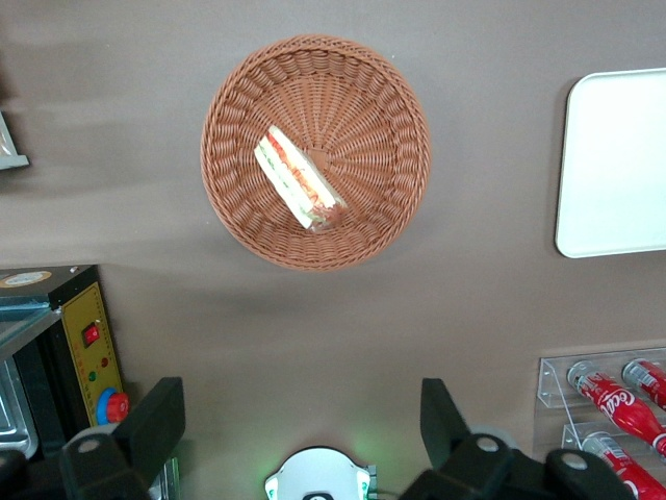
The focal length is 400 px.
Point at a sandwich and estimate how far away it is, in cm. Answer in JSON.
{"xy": [299, 179], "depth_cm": 48.3}
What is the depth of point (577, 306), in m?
0.664
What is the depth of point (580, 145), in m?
0.584
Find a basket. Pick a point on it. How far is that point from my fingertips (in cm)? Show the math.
Where the fingertips would meet: at (305, 384), depth: about 16.3 cm
Basket: at (375, 94), depth: about 52.8 cm
Ahead = object depth - fingertip depth = 52.8 - 16.3 = 36.5 cm
Right of the fingertips: about 6.4 cm
Down from the fingertips: about -26.4 cm
Total distance = sqrt(ahead^2 + right^2 + down^2) = sqrt(36.5^2 + 6.4^2 + (-26.4)^2) = 45.5 cm
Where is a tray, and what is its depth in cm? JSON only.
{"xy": [614, 167], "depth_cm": 59.6}
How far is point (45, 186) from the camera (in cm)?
55.9
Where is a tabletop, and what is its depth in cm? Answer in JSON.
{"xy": [468, 302], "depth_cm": 65.1}
